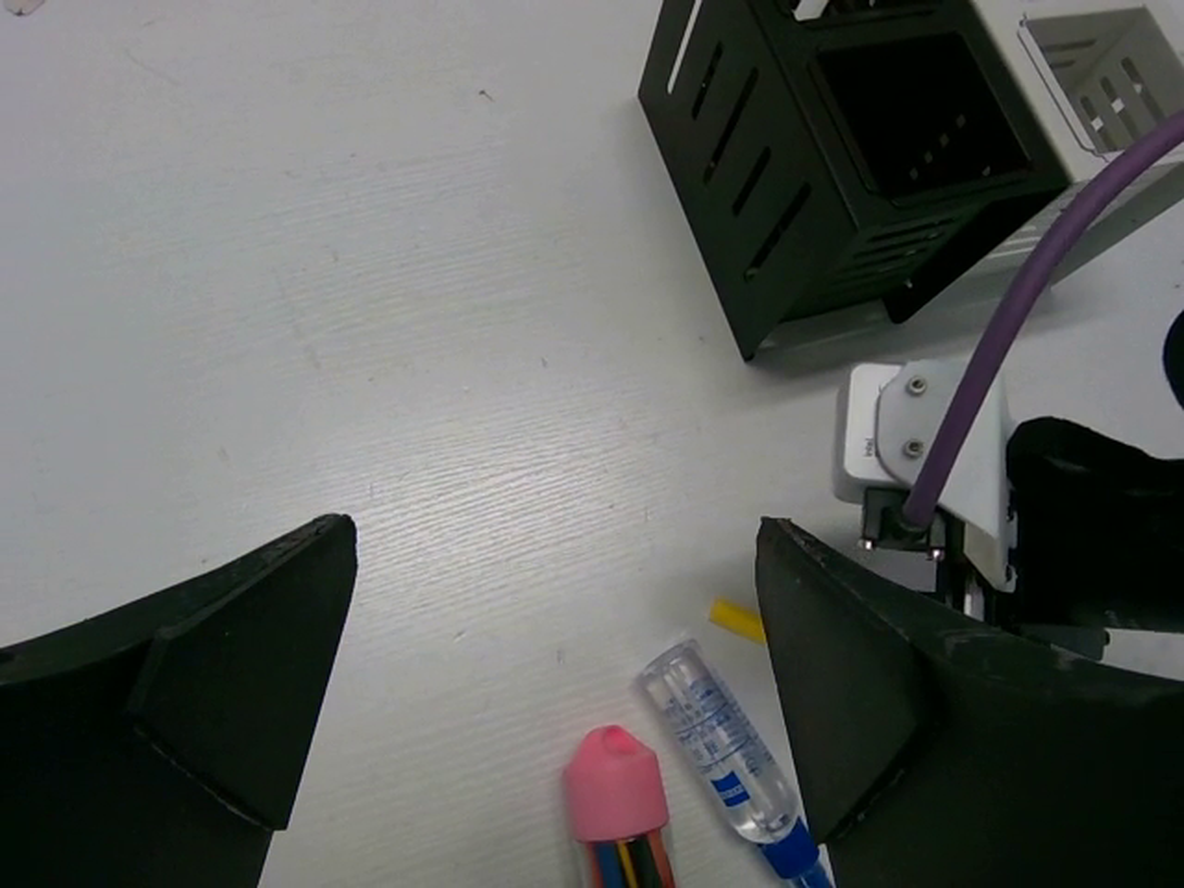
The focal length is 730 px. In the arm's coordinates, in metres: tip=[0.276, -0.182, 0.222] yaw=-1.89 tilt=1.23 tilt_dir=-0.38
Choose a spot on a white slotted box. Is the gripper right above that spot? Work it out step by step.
White slotted box: at (1107, 56)
Going straight down, the gripper lands at: (493, 632)
Error right in the image ≈ 0.293 m
Error up in the image ≈ 0.278 m
Image right, in the arm's axes = (cos(yaw), sin(yaw)) = (cos(-1.89), sin(-1.89)) = (-0.314, -0.949)
Image up, in the arm's axes = (-sin(yaw), cos(yaw)) = (0.949, -0.314)
Move = error right × image right + error up × image up = 0.293 × (-0.314, -0.949) + 0.278 × (0.949, -0.314) = (0.172, -0.365) m
Target = tip + move = (0.276, -0.182) + (0.172, -0.365) = (0.448, -0.547) m
Length of the move = √(0.172² + (-0.365)²) = 0.403 m
Lined up (within 0.02 m)? 0.403 ≥ 0.02, so no
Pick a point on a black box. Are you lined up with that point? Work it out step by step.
Black box: at (842, 176)
Going straight down, the gripper lands at: (493, 632)
Error right in the image ≈ 0.126 m
Error up in the image ≈ 0.168 m
Image right, in the arm's axes = (cos(yaw), sin(yaw)) = (cos(-1.89), sin(-1.89)) = (-0.314, -0.949)
Image up, in the arm's axes = (-sin(yaw), cos(yaw)) = (0.949, -0.314)
Move = error right × image right + error up × image up = 0.126 × (-0.314, -0.949) + 0.168 × (0.949, -0.314) = (0.120, -0.172) m
Target = tip + move = (0.276, -0.182) + (0.120, -0.172) = (0.396, -0.354) m
Length of the move = √(0.120² + (-0.172)²) = 0.210 m
Lined up (within 0.02 m)? 0.210 ≥ 0.02, so no
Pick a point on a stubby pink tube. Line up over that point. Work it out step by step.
Stubby pink tube: at (622, 800)
Going straight down, the gripper lands at: (493, 632)
Error right in the image ≈ 0.053 m
Error up in the image ≈ -0.070 m
Image right, in the arm's axes = (cos(yaw), sin(yaw)) = (cos(-1.89), sin(-1.89)) = (-0.314, -0.949)
Image up, in the arm's axes = (-sin(yaw), cos(yaw)) = (0.949, -0.314)
Move = error right × image right + error up × image up = 0.053 × (-0.314, -0.949) + (-0.070) × (0.949, -0.314) = (-0.083, -0.028) m
Target = tip + move = (0.276, -0.182) + (-0.083, -0.028) = (0.193, -0.210) m
Length of the move = √((-0.083)² + (-0.028)²) = 0.088 m
Lined up already (within 0.02 m)? 0.088 ≥ 0.02, so no
